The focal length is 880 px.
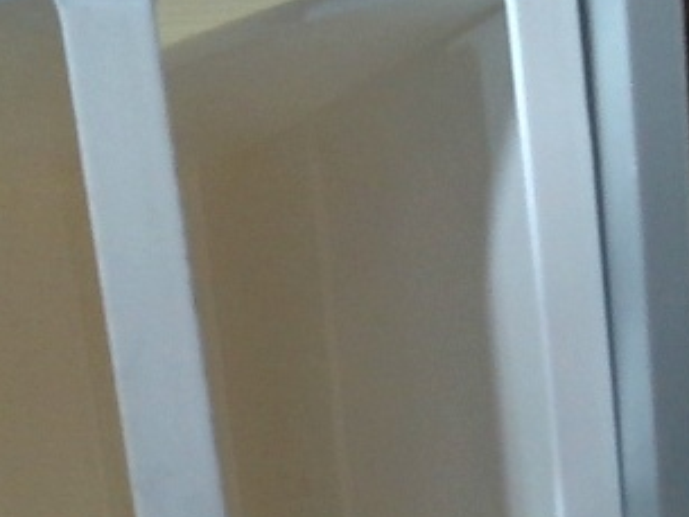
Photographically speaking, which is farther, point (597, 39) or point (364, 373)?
point (364, 373)

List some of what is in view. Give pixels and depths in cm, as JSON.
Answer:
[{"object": "drawer", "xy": [145, 402], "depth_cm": 11.9}]

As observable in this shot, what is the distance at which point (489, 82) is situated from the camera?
0.146m

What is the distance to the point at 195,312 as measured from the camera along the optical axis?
4.75 inches

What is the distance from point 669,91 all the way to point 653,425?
0.174 feet

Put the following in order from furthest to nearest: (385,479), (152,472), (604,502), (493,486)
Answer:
(385,479) → (493,486) → (604,502) → (152,472)

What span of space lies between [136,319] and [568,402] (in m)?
0.070

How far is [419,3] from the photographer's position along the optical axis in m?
0.142

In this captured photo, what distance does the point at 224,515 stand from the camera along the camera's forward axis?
0.402 ft

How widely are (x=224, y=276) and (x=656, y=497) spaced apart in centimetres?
25.7

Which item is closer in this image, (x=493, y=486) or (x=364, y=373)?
(x=493, y=486)

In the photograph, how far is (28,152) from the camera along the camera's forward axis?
0.277 m

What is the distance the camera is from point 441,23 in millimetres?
152

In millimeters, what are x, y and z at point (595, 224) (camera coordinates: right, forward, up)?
(40, 139, 5)

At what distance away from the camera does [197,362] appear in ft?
0.394

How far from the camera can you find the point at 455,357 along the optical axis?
0.176m

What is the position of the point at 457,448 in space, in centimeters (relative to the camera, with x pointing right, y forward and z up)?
(2.4, 18.1, -4.0)

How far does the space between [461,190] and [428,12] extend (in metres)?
0.033
